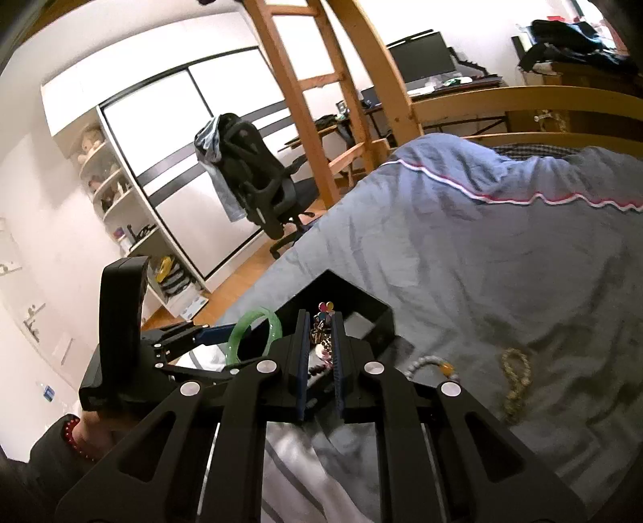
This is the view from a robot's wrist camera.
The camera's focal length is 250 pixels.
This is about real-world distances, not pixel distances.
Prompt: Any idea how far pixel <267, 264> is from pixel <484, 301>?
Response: around 177.7 cm

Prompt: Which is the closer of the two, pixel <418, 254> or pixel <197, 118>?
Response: pixel <418, 254>

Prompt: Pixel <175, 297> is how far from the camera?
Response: around 193.9 cm

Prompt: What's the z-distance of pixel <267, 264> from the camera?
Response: around 192.2 cm

